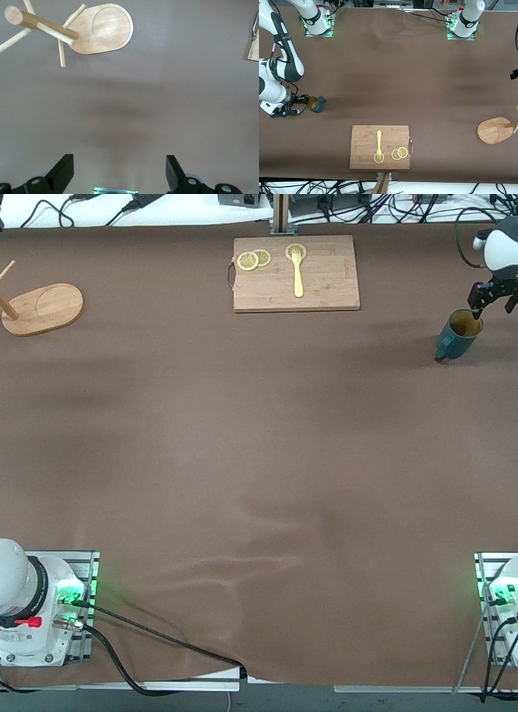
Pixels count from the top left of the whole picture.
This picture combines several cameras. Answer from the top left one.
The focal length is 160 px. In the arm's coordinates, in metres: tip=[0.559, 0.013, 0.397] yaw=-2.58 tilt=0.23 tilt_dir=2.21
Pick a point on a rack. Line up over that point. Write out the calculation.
Rack: at (102, 28)
Where the gripper would land: (125, 80)
Gap right in the image: about -0.067 m
Gap up in the image: about 0.166 m
Image right, in the arm's axes = (cos(yaw), sin(yaw)) = (cos(-2.58), sin(-2.58)) = (-0.846, -0.533)
Image up, in the arm's axes = (-sin(yaw), cos(yaw)) = (0.533, -0.846)
Move = gap right * image right + gap up * image up = -0.067 * (-0.846, -0.533) + 0.166 * (0.533, -0.846) = (0.145, -0.105) m
Target = tip + move = (0.559, 0.013) + (0.145, -0.105) = (0.704, -0.092) m
Distance to move = sqrt(0.145^2 + (-0.105)^2) = 0.179 m
Lined up before moving (within 0.02 m)? 0.179 >= 0.02, so no
